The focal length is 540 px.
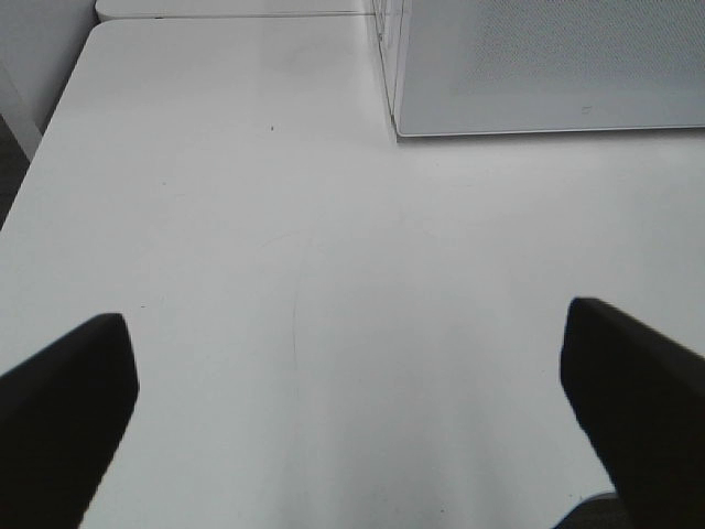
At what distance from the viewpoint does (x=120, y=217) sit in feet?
1.559

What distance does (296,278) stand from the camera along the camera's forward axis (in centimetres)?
43.5

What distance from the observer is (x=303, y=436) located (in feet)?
1.161

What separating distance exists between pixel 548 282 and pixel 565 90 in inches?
7.28

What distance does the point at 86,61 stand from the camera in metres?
0.628

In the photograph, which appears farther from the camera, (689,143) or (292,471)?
(689,143)

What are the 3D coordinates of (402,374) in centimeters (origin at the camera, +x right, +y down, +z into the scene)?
(3.7, 9.4, 38.3)

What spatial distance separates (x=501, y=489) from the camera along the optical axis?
1.100 ft

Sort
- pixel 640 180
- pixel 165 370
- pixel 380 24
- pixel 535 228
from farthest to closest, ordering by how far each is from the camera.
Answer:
pixel 380 24 → pixel 640 180 → pixel 535 228 → pixel 165 370

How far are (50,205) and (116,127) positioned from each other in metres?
0.112

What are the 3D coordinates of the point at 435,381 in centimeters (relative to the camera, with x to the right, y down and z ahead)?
(5.9, 9.9, 38.0)

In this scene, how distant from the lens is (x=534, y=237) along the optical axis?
46.4 cm

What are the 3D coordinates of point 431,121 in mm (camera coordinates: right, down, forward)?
(76, -111, 511)

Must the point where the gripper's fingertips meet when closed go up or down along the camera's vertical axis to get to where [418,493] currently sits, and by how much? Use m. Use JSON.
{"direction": "down", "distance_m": 0.122}

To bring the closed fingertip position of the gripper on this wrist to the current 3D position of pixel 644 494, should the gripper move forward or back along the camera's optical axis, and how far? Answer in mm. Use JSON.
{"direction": "back", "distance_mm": 24}

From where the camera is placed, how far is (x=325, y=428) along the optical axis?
358mm

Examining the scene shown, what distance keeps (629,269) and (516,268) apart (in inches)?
3.57

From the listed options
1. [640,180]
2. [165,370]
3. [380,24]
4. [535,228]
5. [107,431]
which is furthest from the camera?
[380,24]

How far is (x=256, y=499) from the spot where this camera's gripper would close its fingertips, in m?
0.250

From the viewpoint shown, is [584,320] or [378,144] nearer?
[584,320]

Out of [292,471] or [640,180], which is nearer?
[292,471]

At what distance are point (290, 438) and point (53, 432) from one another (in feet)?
0.923

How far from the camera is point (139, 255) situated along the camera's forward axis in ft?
1.472

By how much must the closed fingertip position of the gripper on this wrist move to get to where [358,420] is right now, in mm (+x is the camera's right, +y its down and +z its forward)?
(5, 88, 241)

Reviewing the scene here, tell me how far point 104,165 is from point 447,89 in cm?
32.7

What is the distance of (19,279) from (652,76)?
1.847 feet

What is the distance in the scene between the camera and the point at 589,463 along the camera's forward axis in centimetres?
34.6
